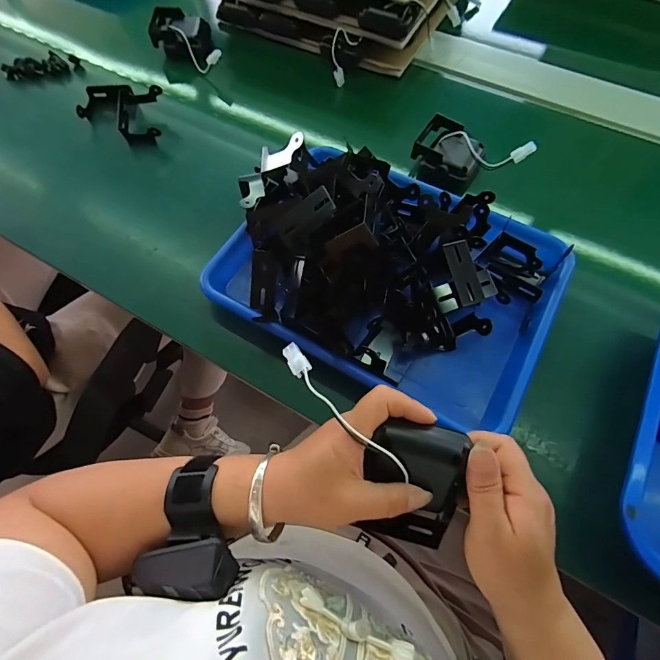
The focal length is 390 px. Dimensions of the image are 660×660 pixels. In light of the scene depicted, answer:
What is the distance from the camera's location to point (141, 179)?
1.658 ft

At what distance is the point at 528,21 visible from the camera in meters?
0.878

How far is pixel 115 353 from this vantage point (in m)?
0.584

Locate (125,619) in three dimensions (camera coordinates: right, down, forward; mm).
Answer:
(-107, 151, 201)

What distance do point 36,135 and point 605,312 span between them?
0.801 meters

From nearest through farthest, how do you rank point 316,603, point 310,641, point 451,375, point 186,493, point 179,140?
point 310,641 < point 316,603 < point 186,493 < point 451,375 < point 179,140

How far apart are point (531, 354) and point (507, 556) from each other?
190mm

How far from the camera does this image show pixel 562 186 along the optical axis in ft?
4.667

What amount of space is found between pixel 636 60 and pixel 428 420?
980mm

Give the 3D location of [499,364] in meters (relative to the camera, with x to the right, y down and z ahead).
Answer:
(0.166, 0.033, 0.379)

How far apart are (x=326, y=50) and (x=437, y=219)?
1.218 feet

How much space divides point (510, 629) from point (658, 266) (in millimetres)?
1326

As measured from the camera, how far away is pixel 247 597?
0.234 m

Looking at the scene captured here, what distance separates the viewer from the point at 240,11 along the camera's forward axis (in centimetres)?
61.7

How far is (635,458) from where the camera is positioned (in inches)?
12.02

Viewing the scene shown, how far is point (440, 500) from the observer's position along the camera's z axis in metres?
0.266

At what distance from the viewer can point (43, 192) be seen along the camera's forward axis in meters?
0.492

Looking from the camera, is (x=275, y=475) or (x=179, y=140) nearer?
(x=275, y=475)

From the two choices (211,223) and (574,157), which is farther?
(574,157)

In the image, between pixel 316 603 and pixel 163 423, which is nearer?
pixel 316 603

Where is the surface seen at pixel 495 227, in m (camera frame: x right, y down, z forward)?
(0.175, -0.109, 0.407)

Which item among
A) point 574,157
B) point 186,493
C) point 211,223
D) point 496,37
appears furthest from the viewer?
point 574,157

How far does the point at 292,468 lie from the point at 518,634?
0.171m
